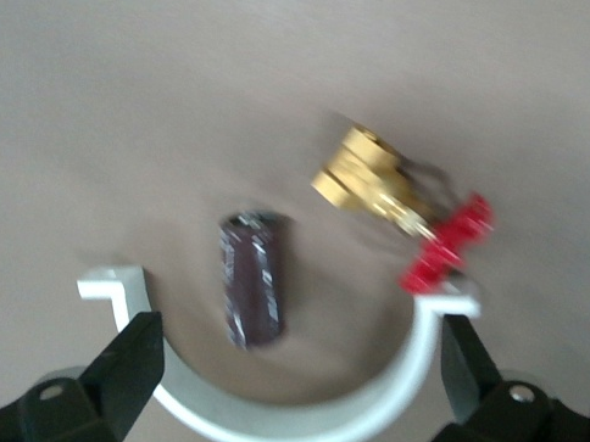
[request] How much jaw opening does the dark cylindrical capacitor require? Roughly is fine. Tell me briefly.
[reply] About 1 in.
